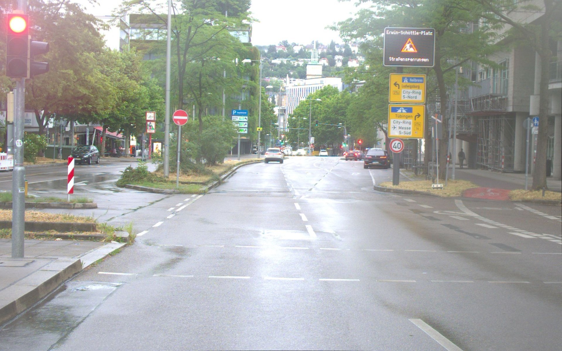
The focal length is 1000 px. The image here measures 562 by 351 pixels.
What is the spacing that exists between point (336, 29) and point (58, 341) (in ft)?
131

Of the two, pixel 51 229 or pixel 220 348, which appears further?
pixel 51 229

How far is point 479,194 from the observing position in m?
37.6

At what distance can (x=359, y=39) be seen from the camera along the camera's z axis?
4489 centimetres

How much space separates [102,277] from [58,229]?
505 centimetres

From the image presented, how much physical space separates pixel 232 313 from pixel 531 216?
1927 cm

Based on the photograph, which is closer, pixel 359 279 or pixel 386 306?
pixel 386 306

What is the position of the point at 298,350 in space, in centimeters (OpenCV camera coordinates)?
(16, 143, 811)

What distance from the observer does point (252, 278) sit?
1282 centimetres

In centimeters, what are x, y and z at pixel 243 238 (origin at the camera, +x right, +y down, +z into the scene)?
(-65, 120, 1822)

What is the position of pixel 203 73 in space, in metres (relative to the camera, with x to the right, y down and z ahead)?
(-4.44, -5.76, 59.26)

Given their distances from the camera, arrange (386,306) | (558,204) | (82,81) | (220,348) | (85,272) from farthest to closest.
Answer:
1. (82,81)
2. (558,204)
3. (85,272)
4. (386,306)
5. (220,348)

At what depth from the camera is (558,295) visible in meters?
11.5

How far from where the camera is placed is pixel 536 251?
676 inches

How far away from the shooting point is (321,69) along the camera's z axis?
42.0m

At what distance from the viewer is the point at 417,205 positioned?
1226 inches

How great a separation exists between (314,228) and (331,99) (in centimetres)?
2147

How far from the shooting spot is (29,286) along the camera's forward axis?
10.4 meters

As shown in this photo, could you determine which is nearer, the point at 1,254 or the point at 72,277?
the point at 72,277

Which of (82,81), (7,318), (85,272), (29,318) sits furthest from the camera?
(82,81)

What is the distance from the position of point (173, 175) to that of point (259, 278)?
2986 cm

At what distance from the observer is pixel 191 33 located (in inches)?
1989

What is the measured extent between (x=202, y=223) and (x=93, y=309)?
39.6 ft
